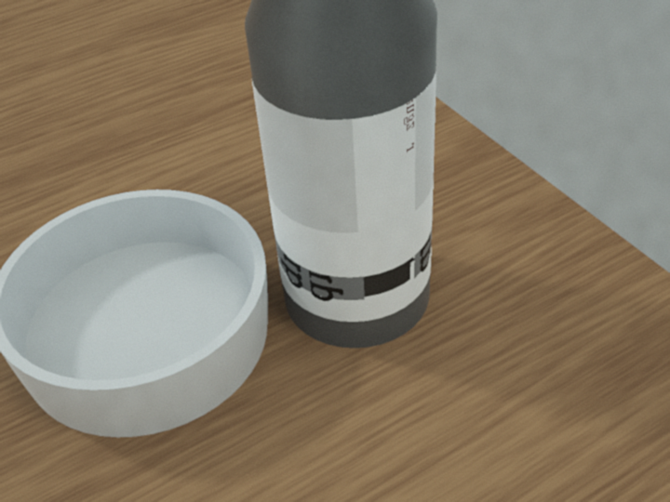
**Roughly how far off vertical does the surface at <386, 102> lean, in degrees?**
0°

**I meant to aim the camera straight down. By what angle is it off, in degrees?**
46°

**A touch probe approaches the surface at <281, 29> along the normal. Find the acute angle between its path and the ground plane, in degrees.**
25°

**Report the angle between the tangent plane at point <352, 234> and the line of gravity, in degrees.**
0°

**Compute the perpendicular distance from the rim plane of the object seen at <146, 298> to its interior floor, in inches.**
0.9 in

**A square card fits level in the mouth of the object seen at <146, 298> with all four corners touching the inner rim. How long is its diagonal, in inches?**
3.6 in

